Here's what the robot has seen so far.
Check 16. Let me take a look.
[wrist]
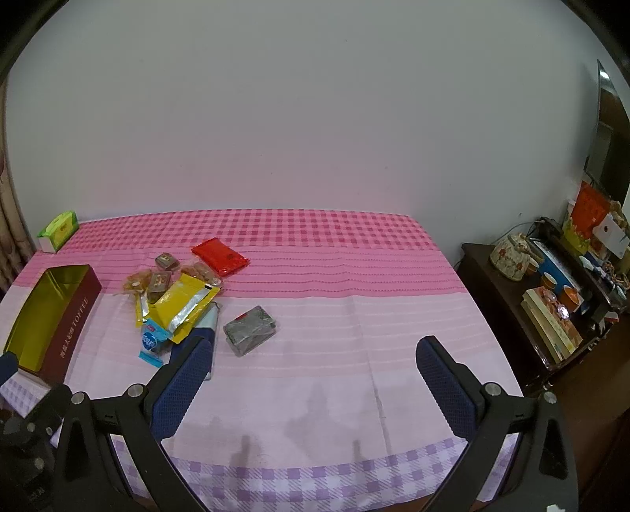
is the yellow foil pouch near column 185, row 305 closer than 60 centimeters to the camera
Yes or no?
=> Yes
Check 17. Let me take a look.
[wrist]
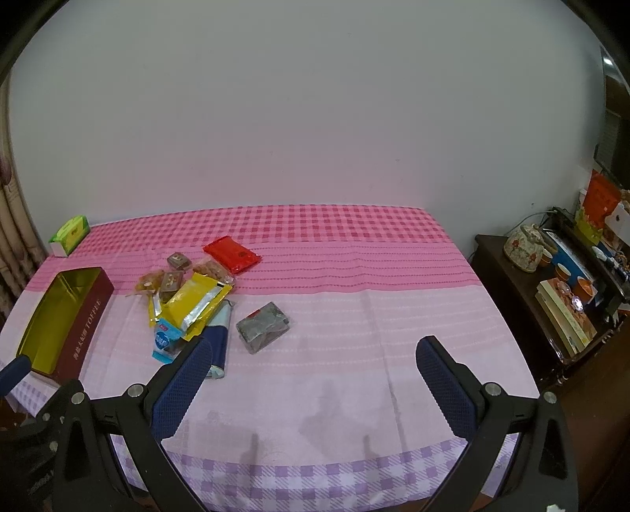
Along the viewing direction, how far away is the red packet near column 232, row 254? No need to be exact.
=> 41 centimeters
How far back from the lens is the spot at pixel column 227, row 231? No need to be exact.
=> 49 centimeters
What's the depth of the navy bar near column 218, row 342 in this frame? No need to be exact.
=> 28 centimeters
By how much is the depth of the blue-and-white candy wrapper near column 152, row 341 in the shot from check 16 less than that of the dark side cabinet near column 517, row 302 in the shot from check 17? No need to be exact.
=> 22 centimeters
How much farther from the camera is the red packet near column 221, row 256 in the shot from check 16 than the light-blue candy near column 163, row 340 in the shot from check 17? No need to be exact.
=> 15 centimeters
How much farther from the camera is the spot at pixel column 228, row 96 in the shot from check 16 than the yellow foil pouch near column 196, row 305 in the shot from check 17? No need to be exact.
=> 10 centimeters
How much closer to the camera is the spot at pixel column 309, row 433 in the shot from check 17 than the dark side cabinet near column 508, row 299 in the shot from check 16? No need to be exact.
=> 28 centimeters
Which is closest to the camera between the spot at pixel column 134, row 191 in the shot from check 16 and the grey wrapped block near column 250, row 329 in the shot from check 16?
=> The grey wrapped block near column 250, row 329 in the shot from check 16
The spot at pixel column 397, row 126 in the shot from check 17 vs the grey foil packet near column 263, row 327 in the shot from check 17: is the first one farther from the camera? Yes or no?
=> Yes
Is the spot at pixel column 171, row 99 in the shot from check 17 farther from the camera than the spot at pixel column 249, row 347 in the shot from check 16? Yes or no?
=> Yes
